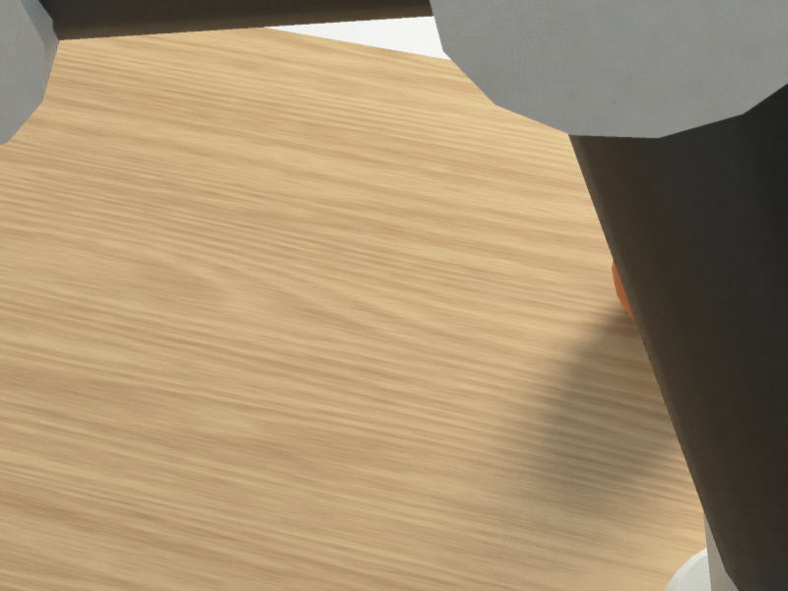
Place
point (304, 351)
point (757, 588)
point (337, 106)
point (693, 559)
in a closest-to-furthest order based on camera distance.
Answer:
1. point (757, 588)
2. point (693, 559)
3. point (304, 351)
4. point (337, 106)

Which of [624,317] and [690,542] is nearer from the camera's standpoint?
[690,542]

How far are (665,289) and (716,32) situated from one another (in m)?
0.11

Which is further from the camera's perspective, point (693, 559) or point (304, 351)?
point (304, 351)

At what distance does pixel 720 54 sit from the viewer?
0.945 ft

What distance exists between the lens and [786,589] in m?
0.50

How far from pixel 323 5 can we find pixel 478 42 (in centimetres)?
4.4

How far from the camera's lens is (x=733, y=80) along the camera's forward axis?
293 millimetres

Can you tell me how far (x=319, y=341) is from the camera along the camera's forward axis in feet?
2.46

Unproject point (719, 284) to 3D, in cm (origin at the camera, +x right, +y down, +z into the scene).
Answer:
(8.4, -0.3, 36.6)

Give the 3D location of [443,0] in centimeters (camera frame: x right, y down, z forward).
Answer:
(1.0, -5.8, 28.0)

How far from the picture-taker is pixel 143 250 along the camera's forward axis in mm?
789

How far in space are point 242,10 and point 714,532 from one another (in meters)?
0.28

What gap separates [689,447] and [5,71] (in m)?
0.24

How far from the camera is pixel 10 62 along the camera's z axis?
0.33 meters

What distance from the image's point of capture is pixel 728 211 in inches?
13.61

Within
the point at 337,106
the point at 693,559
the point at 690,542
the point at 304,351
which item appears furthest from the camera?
the point at 337,106

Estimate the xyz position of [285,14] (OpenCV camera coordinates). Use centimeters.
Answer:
(-2.5, -6.4, 32.1)

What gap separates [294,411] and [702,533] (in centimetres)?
21.1

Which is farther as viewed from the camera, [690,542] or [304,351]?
[304,351]

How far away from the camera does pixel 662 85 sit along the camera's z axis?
0.969 ft

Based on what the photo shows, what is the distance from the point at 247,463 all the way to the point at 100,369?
98 millimetres

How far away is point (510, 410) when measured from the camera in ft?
2.37
